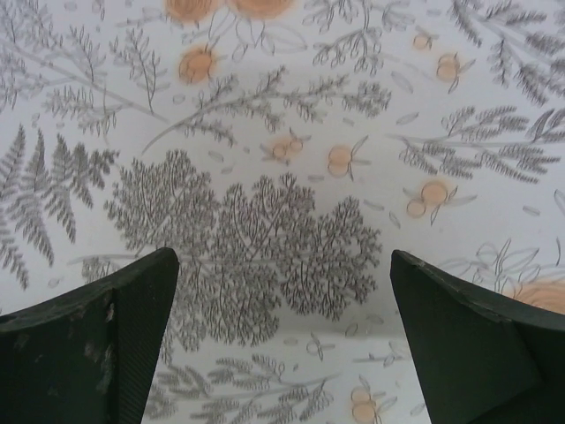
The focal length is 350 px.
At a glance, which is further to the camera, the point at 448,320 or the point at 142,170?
the point at 142,170

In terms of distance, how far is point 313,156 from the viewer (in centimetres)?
17.3

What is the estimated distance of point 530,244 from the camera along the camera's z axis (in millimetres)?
155

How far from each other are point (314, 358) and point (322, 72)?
0.465ft

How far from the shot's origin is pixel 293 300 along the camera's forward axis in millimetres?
168

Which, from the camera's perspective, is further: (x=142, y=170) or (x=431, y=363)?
(x=142, y=170)

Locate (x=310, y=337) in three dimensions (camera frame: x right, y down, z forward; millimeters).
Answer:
(15, 60, 165)

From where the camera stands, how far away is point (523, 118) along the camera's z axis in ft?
0.528

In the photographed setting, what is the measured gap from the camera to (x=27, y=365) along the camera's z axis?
6.1cm

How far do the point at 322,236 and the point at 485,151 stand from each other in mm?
87

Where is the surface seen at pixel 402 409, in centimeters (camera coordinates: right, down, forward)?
(5.6, 9.0, 15.7)

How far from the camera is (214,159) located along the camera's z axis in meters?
0.181

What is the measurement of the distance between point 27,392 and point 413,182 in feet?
0.518

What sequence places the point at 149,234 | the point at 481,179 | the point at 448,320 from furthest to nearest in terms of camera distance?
1. the point at 149,234
2. the point at 481,179
3. the point at 448,320

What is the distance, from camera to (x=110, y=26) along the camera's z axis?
7.76 inches

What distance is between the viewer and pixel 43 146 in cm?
19.6

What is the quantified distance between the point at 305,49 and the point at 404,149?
0.240ft

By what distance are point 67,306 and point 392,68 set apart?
0.554 ft

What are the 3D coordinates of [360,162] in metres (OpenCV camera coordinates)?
(0.040, -0.024, 0.170)

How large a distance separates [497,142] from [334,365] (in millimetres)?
130

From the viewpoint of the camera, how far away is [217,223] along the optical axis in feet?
0.581

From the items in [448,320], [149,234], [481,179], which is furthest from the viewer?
[149,234]

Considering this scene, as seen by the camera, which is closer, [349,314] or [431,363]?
[431,363]
